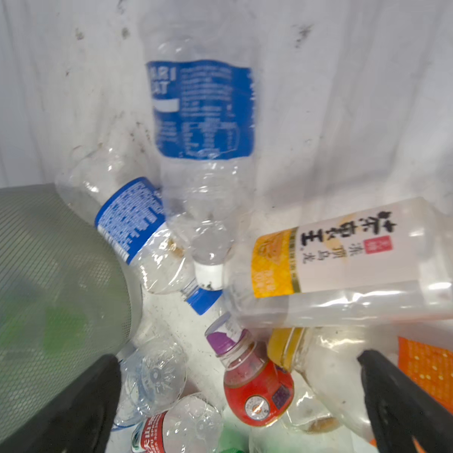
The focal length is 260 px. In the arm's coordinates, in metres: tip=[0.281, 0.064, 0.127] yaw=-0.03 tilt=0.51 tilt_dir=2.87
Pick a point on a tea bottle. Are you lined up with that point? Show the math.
Tea bottle: pixel (350, 262)
Spot straight below the gripper: (287, 276)
Error right in the picture ~ 0.032 m
Error up in the picture ~ 0.015 m
Picture right, in the arm's axes = (cos(yaw), sin(yaw)) = (cos(-0.03), sin(-0.03)) = (1.000, -0.030)
Picture up, in the arm's axes = (-sin(yaw), cos(yaw)) = (0.030, 1.000)
Move = error right * picture right + error up * picture up = 0.032 * (1.000, -0.030) + 0.015 * (0.030, 1.000) = (0.032, 0.014) m
New position = tip + move = (0.281, 0.064) + (0.032, 0.014) = (0.313, 0.078) m
Length of the move = sqrt(0.032**2 + 0.014**2) = 0.035 m
Lined up (within 0.02 m)? 0.035 >= 0.02, so no
